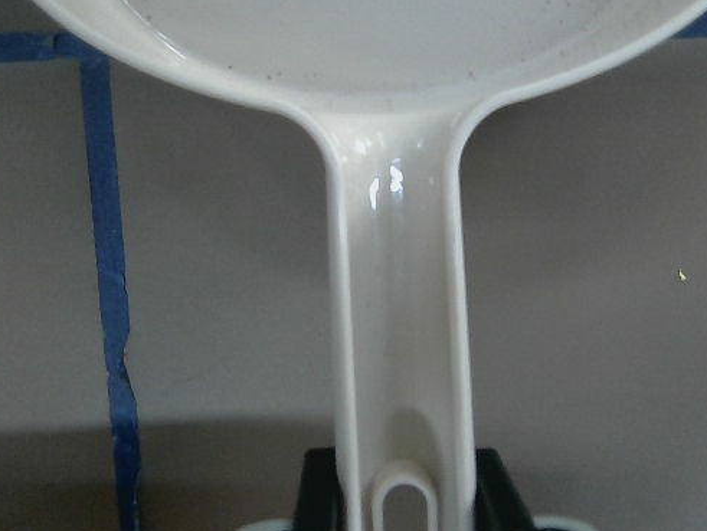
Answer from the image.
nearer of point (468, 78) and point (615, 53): point (615, 53)
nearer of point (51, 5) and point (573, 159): point (51, 5)
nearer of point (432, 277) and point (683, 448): point (432, 277)
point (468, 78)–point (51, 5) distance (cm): 11.3
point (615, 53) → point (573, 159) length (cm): 7.2
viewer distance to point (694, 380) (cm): 24.7
